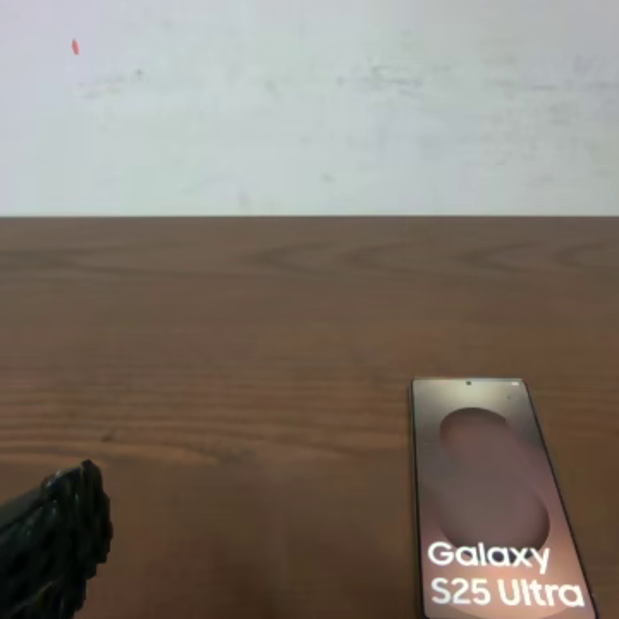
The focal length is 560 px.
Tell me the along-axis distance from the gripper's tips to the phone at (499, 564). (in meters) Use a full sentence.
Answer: Moving straight along its axis, the tool tip reaches the level of the phone at (499, 564) after 0.108 m.
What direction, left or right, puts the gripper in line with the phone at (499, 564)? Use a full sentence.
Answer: In this image, the phone at (499, 564) sits on the gripper's right.
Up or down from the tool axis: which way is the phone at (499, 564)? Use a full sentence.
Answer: In the gripper's own frame, pointing straight at the phone at (499, 564) requires the gripper to move down.
